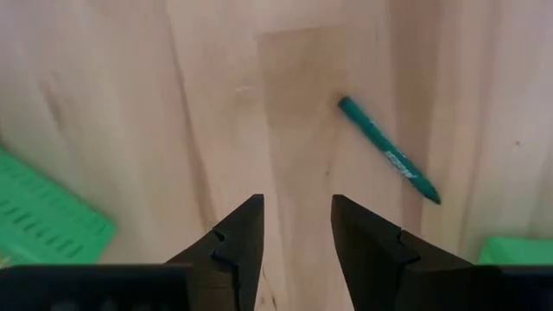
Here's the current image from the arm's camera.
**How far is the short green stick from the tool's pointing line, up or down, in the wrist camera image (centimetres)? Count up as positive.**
+0.3

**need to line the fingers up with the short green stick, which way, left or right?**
right

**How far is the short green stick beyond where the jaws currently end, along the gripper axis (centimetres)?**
5.6

